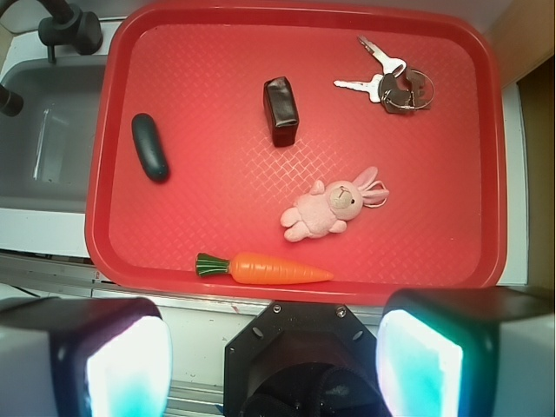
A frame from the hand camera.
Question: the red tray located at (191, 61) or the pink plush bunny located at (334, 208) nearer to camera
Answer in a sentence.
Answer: Comparing how far the red tray located at (191, 61) and the pink plush bunny located at (334, 208) are from the camera, the nearer is the pink plush bunny.

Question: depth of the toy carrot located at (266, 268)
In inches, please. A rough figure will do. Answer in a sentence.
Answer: Seen from the camera, the toy carrot located at (266, 268) lies at a depth of 10 in.

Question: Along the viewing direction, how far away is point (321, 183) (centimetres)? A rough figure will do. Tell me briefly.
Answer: From the lens, point (321, 183) is about 26 cm away.

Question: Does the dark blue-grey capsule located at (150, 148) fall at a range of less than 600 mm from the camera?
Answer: yep

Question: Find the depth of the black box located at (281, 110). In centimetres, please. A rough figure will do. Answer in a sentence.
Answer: In this image, the depth of the black box located at (281, 110) is roughly 25 cm.

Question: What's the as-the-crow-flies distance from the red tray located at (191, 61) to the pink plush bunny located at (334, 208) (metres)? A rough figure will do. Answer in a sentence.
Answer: The estimated distance from the pink plush bunny located at (334, 208) to the red tray located at (191, 61) is 0.22 m.

